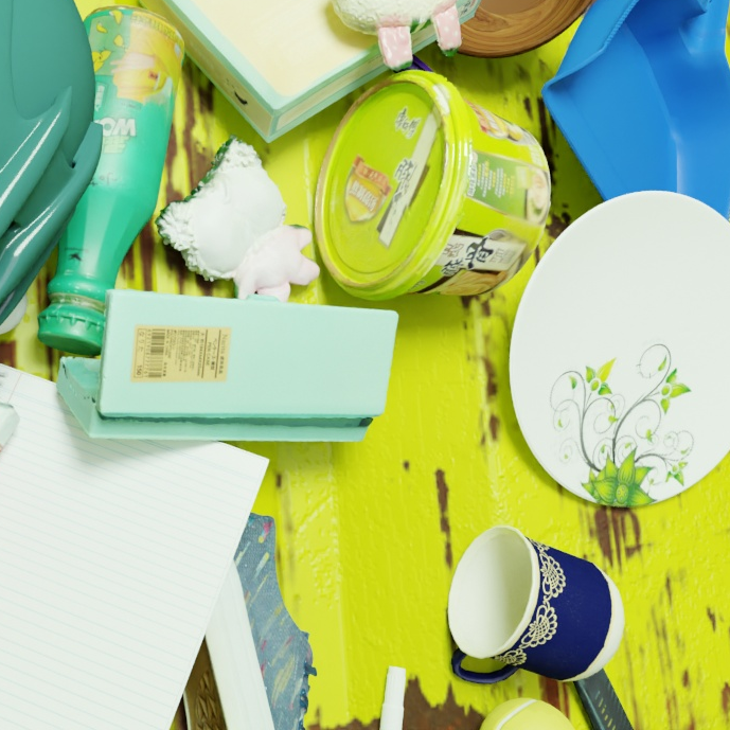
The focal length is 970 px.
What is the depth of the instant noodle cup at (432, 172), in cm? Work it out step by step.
Edges: (314, 192), (551, 192)
Physical size ≈ 15.4 cm
Size in the image = 551 - 314 = 237 px
Depth = focal length × physical size / size in the image = 970 × 15.4 / 237 = 63.0 cm
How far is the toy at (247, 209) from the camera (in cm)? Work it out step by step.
Edges: (214, 158), (318, 276)
Physical size ≈ 10.3 cm
Size in the image = √((318 - 214)² + (276 - 158)²) = 157 px
Depth = focal length × physical size / size in the image = 970 × 10.3 / 157 = 63.6 cm
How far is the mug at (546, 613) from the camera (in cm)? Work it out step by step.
Edges: (446, 610), (623, 610)
Physical size ≈ 11.7 cm
Size in the image = 623 - 446 = 177 px
Depth = focal length × physical size / size in the image = 970 × 11.7 / 177 = 64.1 cm
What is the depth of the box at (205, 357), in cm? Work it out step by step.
Edges: (61, 361), (389, 378)
Physical size ≈ 19.1 cm
Size in the image = √((389 - 61)² + (378 - 361)²) = 328 px
Depth = focal length × physical size / size in the image = 970 × 19.1 / 328 = 56.5 cm
